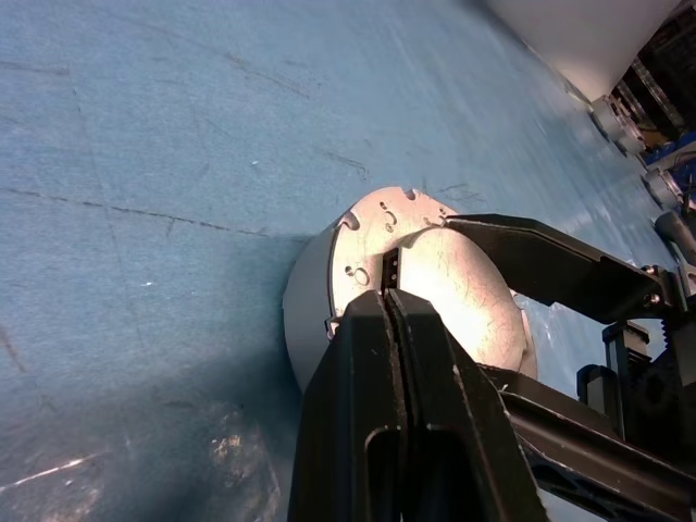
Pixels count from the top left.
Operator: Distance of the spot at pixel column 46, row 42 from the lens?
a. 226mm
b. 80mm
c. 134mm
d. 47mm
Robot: c
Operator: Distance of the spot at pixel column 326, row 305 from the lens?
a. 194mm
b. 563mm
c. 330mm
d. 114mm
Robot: d
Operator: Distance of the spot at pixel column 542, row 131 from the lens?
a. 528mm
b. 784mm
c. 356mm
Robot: a
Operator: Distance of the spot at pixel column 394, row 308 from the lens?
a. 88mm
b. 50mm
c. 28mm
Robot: a
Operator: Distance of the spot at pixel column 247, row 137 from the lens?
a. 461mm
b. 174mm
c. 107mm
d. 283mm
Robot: b
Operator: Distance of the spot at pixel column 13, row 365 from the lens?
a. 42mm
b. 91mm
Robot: b
